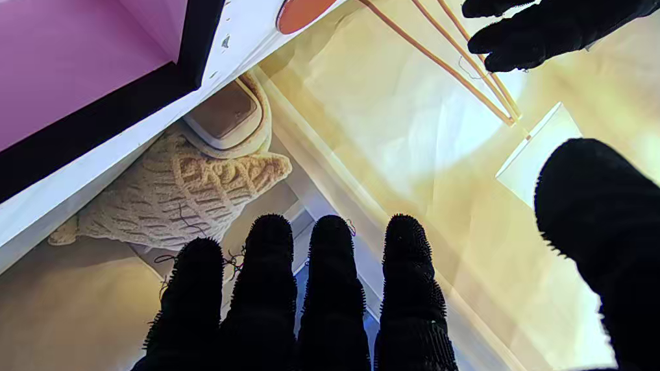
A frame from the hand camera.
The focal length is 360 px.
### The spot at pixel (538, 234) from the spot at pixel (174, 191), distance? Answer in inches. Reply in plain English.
It comes to 24.2 inches.

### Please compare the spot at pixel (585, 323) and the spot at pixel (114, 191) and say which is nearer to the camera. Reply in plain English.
The spot at pixel (114, 191), by the look of it.

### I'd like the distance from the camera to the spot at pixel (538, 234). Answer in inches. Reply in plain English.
Roughly 25.2 inches from the viewpoint.

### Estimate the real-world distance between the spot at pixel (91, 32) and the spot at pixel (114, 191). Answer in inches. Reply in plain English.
About 14.8 inches apart.

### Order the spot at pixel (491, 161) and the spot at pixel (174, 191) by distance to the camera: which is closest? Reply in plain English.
Pretty sure it's the spot at pixel (174, 191).

